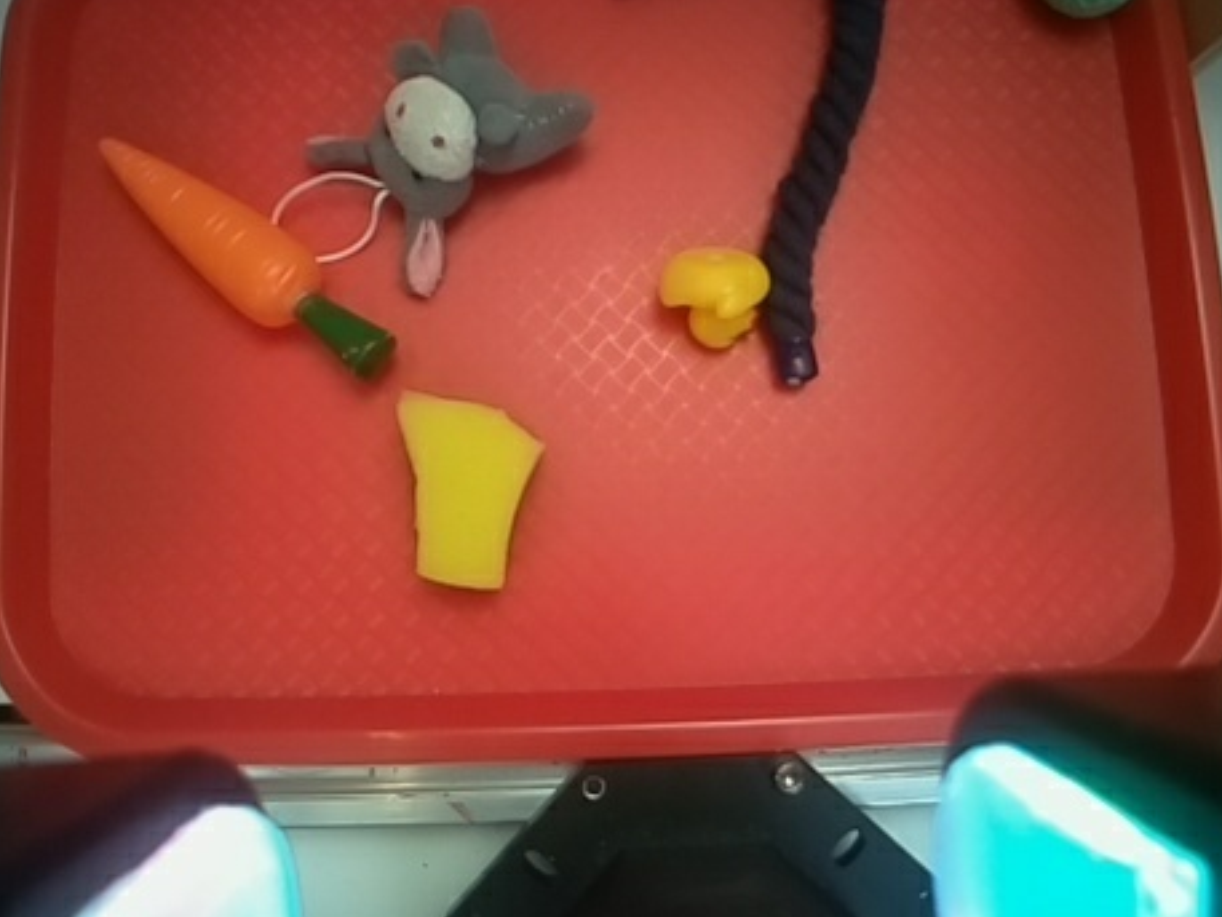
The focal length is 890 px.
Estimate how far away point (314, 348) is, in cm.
30.7
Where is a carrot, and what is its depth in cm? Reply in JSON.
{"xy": [215, 239], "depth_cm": 29.5}
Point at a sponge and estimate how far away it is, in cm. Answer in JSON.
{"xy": [466, 493], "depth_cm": 29.1}
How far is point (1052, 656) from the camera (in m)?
0.30
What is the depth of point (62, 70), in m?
0.31
